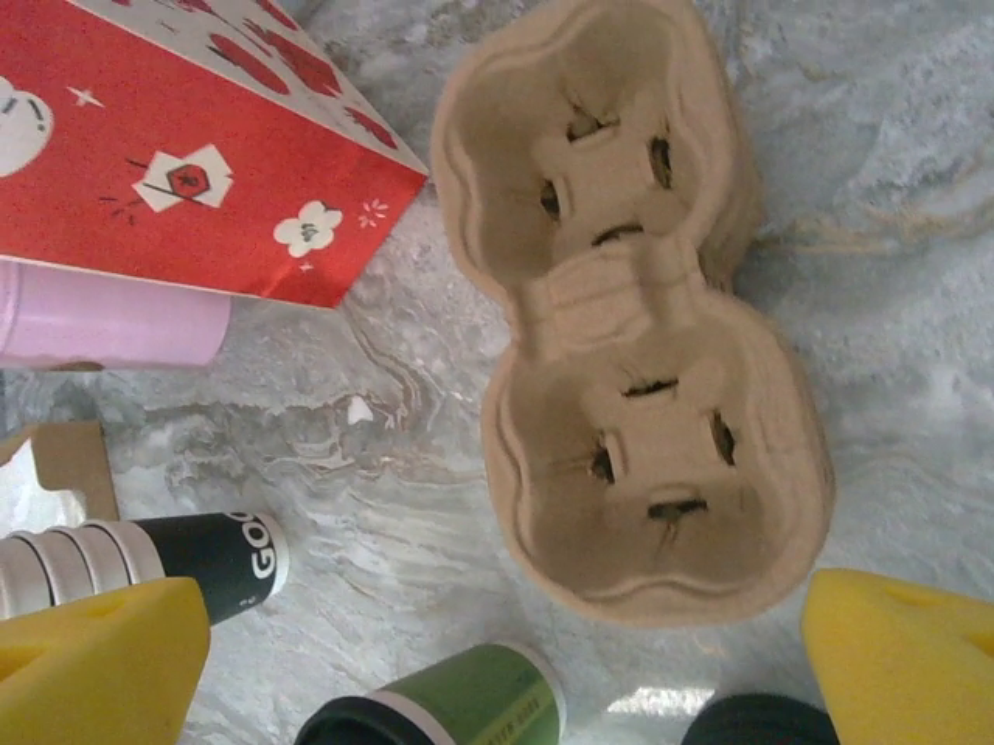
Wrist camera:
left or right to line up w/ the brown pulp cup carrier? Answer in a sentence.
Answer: With the gripper as reference, the brown pulp cup carrier sits to the right.
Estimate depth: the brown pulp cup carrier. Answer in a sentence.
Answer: Seen from the camera, the brown pulp cup carrier lies at a depth of 23.3 centimeters.
